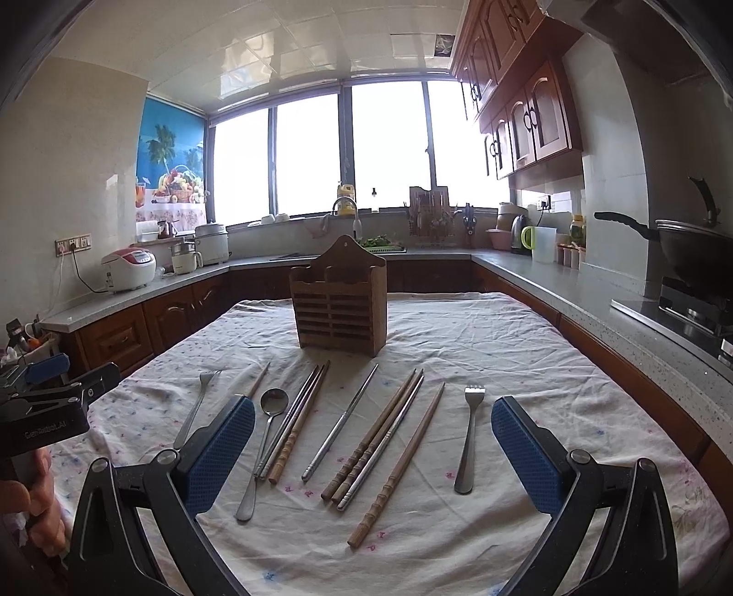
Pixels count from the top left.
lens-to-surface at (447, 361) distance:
41.0 centimeters
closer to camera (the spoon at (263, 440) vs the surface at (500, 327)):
The spoon at (263, 440)
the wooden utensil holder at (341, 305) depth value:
43.5 centimeters
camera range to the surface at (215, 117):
191.8 centimeters
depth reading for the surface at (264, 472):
21.0 centimeters
